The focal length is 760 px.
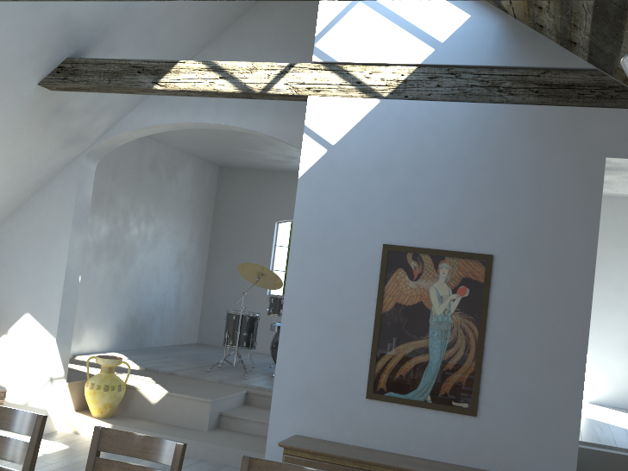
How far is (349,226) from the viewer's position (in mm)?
5299

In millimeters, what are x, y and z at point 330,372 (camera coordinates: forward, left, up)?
(5248, -116, -937)

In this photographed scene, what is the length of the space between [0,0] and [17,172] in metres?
3.24

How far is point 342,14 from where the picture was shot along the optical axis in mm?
5452

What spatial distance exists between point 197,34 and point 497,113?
313 centimetres

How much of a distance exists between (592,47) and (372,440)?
2862 millimetres

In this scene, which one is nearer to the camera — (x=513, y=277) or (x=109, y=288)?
(x=513, y=277)

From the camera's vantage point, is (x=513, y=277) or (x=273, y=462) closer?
(x=273, y=462)

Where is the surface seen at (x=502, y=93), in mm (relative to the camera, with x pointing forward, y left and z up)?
(5072, -1253, 943)

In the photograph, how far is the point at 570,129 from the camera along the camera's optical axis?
4.90 metres

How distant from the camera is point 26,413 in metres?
3.69

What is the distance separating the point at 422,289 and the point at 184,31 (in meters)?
3.33

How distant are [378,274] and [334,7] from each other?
6.38 ft

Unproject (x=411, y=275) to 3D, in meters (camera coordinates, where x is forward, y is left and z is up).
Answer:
(5.13, -0.65, -0.27)

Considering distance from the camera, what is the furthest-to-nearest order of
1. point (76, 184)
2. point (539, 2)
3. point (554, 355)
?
point (76, 184)
point (554, 355)
point (539, 2)

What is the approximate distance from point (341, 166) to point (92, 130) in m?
3.05

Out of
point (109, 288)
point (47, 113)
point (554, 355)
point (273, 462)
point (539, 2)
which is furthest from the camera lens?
point (109, 288)

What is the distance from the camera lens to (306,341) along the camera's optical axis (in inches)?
209

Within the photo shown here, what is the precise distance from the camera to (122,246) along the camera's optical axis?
33.6 feet

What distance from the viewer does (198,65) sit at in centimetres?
579

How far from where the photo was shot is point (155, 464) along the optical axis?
6782mm

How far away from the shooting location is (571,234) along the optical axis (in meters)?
4.85

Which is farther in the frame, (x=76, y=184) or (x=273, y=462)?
(x=76, y=184)
